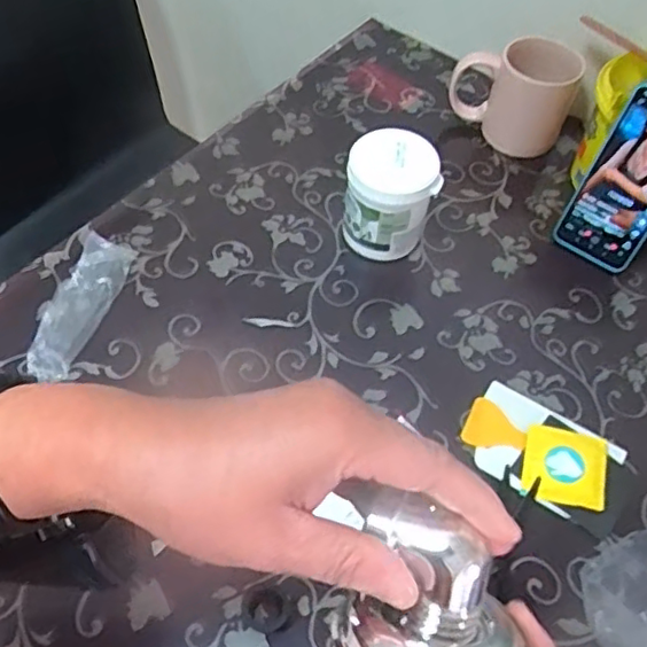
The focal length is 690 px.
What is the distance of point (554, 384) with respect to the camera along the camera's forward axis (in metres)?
0.627

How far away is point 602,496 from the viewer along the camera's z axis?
55.4 centimetres

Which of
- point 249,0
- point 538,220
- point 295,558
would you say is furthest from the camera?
point 249,0

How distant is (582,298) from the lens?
0.682m

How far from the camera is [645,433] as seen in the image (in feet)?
1.977

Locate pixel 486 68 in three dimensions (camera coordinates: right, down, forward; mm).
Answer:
(183, -286, 769)

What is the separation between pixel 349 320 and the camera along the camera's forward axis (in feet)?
2.144

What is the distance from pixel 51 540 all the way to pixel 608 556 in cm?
43.1

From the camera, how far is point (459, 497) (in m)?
0.235

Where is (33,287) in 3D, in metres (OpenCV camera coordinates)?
(-0.279, -0.035, 0.662)

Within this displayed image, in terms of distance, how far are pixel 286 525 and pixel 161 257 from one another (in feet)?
1.625

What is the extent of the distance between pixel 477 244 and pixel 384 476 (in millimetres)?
525

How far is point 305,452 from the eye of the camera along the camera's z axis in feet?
0.722

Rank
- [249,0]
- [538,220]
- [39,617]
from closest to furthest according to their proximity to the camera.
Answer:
[39,617], [538,220], [249,0]

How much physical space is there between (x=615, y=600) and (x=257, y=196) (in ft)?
1.643

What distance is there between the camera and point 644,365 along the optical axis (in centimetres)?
64.2

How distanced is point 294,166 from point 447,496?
1.910ft

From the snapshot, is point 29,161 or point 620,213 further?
point 29,161

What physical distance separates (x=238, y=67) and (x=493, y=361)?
3.050 feet

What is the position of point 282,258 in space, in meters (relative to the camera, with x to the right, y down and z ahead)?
(-0.041, -0.065, 0.694)

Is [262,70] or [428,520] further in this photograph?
[262,70]

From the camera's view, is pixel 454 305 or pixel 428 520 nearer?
pixel 428 520

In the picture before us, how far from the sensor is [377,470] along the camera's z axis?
22.7 centimetres
